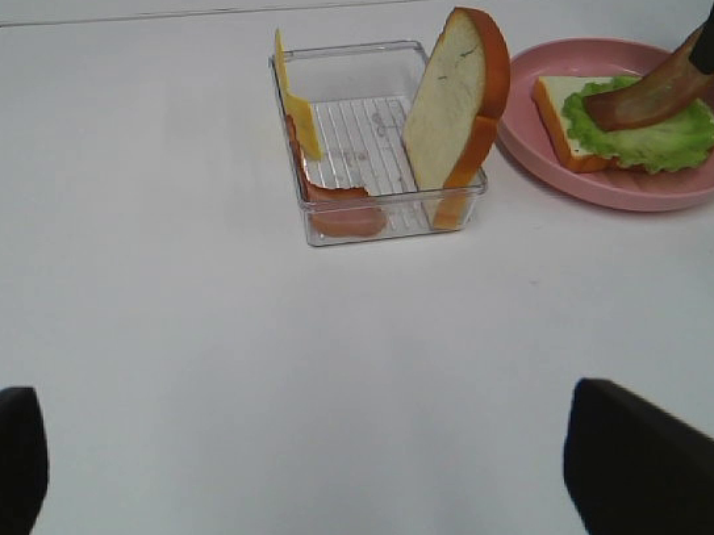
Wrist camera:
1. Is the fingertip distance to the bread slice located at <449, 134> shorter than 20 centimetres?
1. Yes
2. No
2
